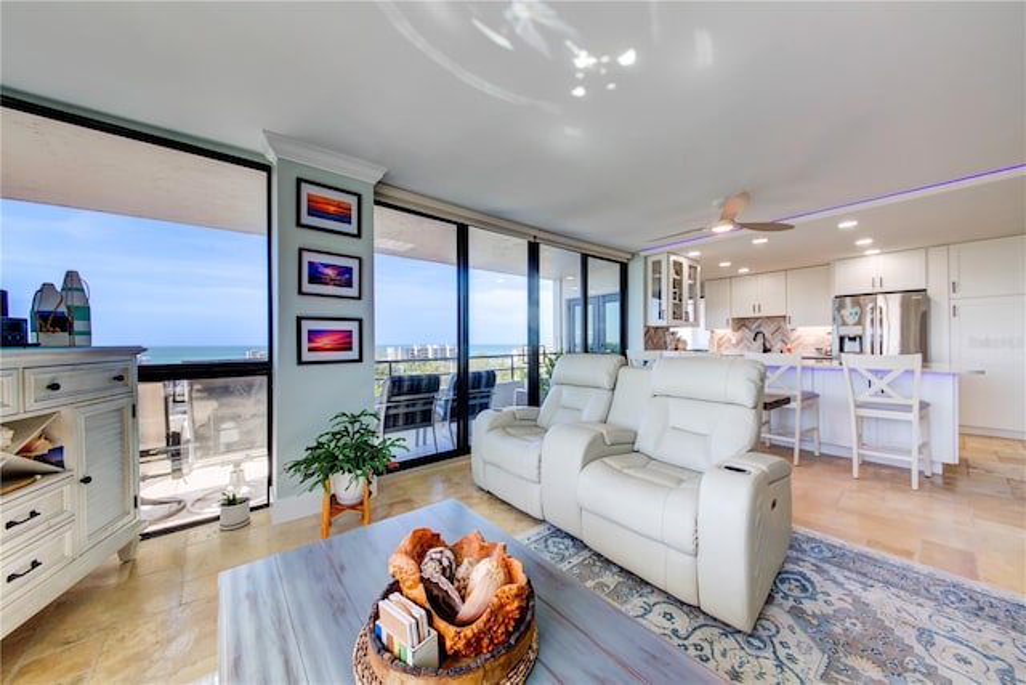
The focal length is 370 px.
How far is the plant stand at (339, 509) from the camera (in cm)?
223.2
